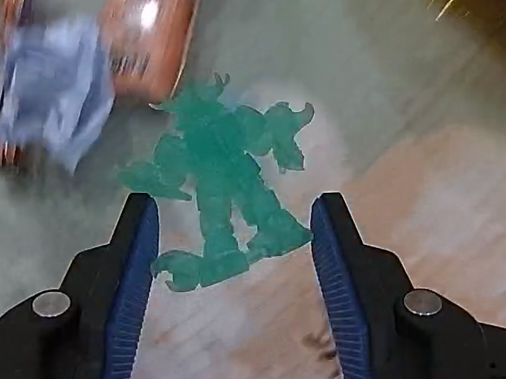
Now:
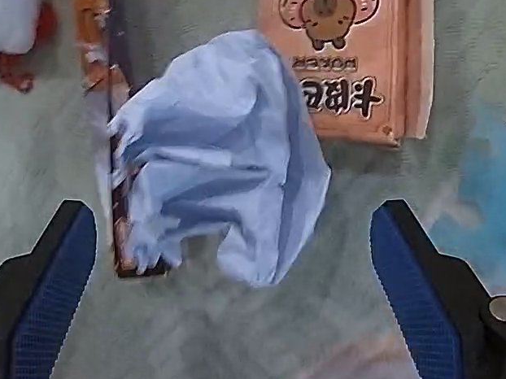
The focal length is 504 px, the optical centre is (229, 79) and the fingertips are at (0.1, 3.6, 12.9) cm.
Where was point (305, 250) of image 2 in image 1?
[98, 145]
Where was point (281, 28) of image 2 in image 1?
[109, 27]
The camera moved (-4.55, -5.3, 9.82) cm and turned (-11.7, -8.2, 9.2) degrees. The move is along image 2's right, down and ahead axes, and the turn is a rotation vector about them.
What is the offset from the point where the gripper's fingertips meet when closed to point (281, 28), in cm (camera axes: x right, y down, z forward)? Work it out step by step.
Same point in image 1: (109, 27)
Lens distortion: small
Without the rotation = (109, 27) rotated by (11.7, 8.2, -9.2) degrees = (165, -63)
Parallax in x = 165 − 281 = -116 px
Pixels from centre = 165 − 229 = -64 px
Depth = (focal length × move right − pixels from centre × move ahead) ÷ parallax = (504 × (-4.55) − (-64) × 9.82) ÷ (-116) = (-2293.2 − (-628.48)) ÷ (-116) = -1664.72 ÷ (-116) = 14.4 cm
Right of the camera = (x − centre x) × depth ÷ focal length = (281 − 229) × 14.4 ÷ 504 = 1.5 cm
Down from the camera = (y − centre y) × depth ÷ focal length = (28 − 79) × 14.4 ÷ 504 = -1.5 cm
From the fingertips = (right, down, depth) − fingertips = (1.5, -1.5, 14.4) − (0.1, 3.6, 12.9) = (1.4, -5.1, 1.5) cm
Between the fingers? no
